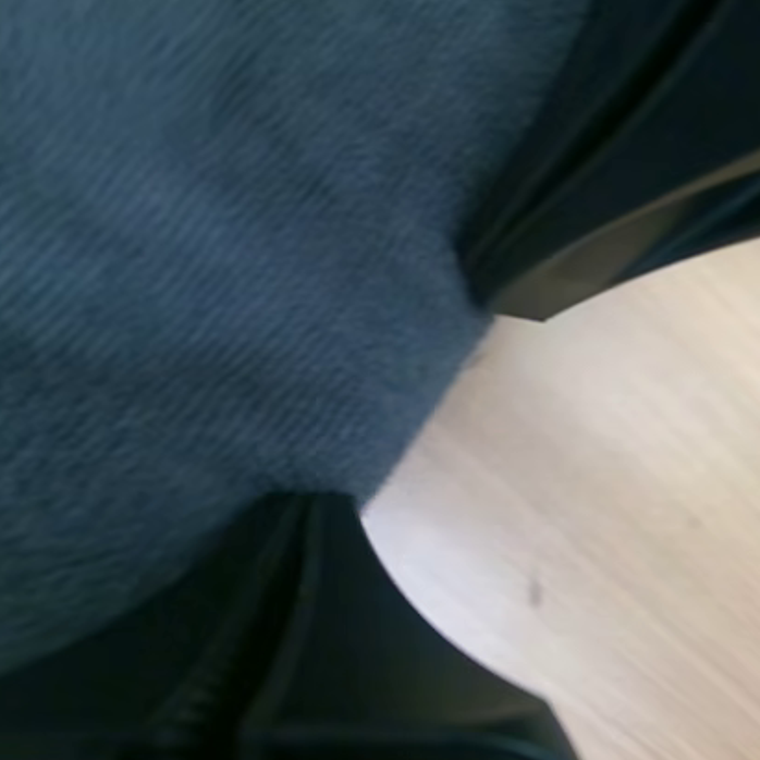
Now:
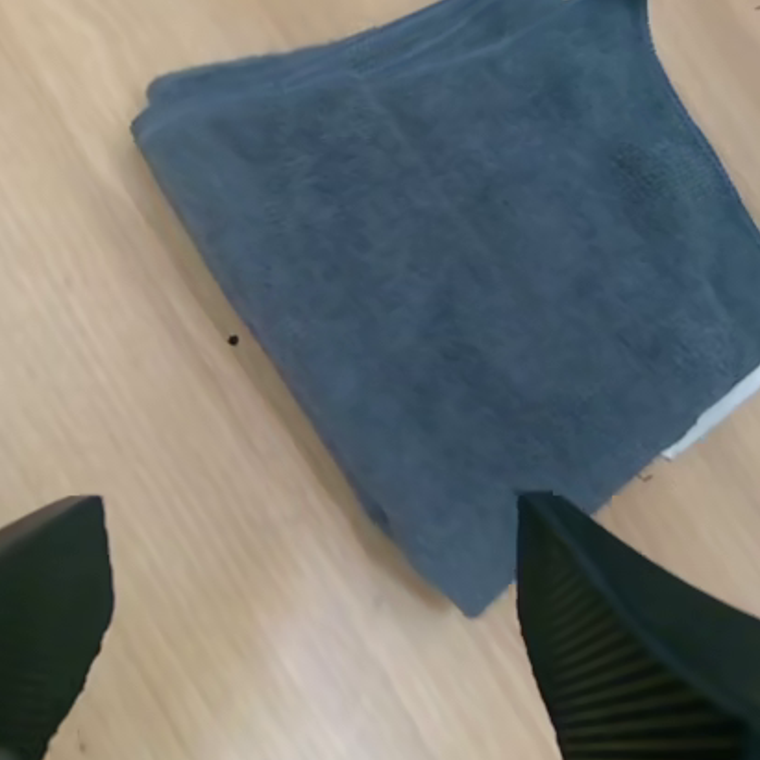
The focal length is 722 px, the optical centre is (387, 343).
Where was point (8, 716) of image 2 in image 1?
on the gripper
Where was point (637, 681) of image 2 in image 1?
on the gripper
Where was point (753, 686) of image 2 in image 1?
on the gripper
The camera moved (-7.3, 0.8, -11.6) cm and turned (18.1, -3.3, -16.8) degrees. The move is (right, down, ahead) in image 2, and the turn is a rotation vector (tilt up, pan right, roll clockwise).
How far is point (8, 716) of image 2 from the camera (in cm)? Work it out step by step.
Same point in image 1: it moves with the camera, so can't triangulate
Depth by eye ~ 8.6 cm
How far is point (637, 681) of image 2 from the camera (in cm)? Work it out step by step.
Same point in image 1: it moves with the camera, so can't triangulate
Depth by eye ~ 6.9 cm
